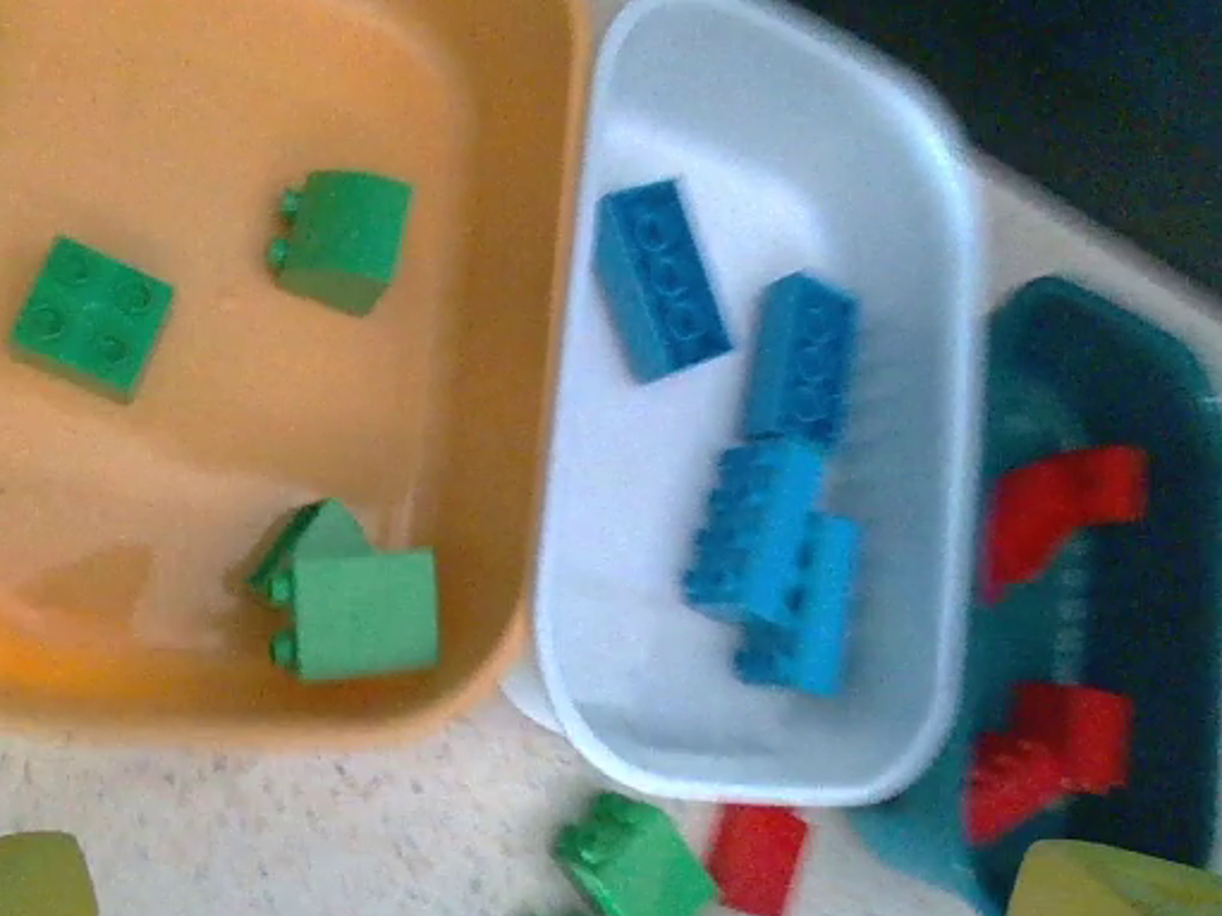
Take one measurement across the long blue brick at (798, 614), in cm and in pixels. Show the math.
True size ≈ 6.1 cm
Edge pixels: (786, 684), (816, 514)
Size in pixels = √((816 - 786)² + (684 - 514)²) = 173 px
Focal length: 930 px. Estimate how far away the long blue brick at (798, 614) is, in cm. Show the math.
Distance from the camera = focal length × true size / size in pixels = 930 × 6.1 / 173 = 32.8 cm
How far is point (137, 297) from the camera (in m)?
0.246
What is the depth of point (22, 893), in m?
0.083
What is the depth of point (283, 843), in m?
0.276
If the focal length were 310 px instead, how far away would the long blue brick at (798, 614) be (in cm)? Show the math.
Distance from the camera = focal length × true size / size in pixels = 310 × 6.1 / 173 = 10.9 cm
